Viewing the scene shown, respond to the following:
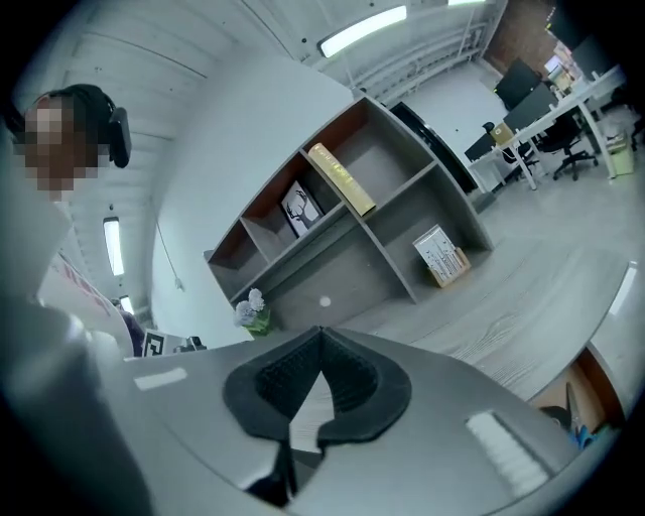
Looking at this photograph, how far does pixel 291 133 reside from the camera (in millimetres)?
528

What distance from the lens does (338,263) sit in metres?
0.558

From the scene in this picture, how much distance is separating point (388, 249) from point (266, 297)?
58.0 centimetres

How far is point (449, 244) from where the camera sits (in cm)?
34.1

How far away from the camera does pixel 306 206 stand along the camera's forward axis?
498mm

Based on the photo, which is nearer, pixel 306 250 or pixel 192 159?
pixel 306 250

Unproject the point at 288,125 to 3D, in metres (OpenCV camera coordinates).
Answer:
(-0.143, -0.533, 0.526)

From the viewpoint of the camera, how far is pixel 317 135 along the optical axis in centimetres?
37.8

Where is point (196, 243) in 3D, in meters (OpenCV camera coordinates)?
(-0.870, -0.058, 0.870)

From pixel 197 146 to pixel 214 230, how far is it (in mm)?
656

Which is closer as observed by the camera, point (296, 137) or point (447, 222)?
point (447, 222)

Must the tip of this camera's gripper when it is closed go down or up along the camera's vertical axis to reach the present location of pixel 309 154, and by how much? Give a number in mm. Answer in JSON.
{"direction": "up", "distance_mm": 318}

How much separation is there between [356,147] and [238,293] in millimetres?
706

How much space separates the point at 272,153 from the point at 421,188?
596 mm

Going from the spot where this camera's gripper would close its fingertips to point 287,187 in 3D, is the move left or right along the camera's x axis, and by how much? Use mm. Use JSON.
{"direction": "left", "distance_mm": 121}

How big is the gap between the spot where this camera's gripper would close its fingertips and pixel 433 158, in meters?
0.444

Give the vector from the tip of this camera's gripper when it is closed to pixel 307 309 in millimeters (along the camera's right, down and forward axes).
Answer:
(-57, 199, 527)

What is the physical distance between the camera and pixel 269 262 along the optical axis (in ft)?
1.599

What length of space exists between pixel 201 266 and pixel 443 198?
1345 mm

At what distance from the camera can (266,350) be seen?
0.068 metres

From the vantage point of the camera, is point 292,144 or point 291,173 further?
point 292,144

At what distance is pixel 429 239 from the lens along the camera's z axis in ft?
1.198

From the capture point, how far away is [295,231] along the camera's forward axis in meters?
0.555

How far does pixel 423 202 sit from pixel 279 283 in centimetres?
62.9

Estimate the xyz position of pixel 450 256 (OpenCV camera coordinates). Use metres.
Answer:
(0.343, 0.012, 0.337)

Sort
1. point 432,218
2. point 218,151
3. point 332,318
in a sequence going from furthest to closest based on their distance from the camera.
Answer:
point 218,151 > point 332,318 > point 432,218

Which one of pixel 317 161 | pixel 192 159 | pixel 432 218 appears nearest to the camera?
pixel 317 161
